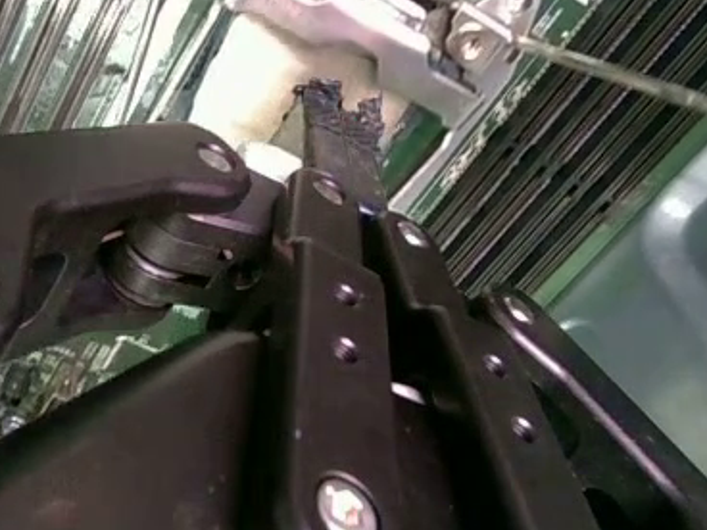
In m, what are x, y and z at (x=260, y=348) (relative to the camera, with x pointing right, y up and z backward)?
(-0.011, -0.009, -0.088)

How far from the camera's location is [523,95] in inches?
7.02

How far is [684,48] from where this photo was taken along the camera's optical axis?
17.2 cm

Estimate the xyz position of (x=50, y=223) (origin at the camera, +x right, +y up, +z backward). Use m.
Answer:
(-0.034, 0.005, -0.084)

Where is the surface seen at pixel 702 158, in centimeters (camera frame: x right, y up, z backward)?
(8.4, 2.6, -19.3)

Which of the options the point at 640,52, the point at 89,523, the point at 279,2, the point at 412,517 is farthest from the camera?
the point at 640,52

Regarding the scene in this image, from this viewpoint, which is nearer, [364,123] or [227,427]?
[227,427]

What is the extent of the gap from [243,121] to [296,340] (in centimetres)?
9.5

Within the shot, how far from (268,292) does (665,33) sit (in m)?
0.117

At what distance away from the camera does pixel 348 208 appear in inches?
4.77

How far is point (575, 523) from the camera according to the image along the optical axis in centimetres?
7.9

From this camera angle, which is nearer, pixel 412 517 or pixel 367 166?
pixel 412 517

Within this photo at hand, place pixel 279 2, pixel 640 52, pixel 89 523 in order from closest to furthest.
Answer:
1. pixel 89 523
2. pixel 279 2
3. pixel 640 52

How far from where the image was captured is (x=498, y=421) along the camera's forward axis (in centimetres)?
8.7

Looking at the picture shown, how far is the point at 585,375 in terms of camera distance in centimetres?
11.7

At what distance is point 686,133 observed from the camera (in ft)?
0.606

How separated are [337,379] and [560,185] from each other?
0.420 feet

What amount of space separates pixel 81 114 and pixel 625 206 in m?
0.134

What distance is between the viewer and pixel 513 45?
0.164 m

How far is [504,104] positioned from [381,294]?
9.5 centimetres

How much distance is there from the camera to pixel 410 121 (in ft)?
0.567

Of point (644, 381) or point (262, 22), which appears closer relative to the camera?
point (262, 22)

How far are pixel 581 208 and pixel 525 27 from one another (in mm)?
51
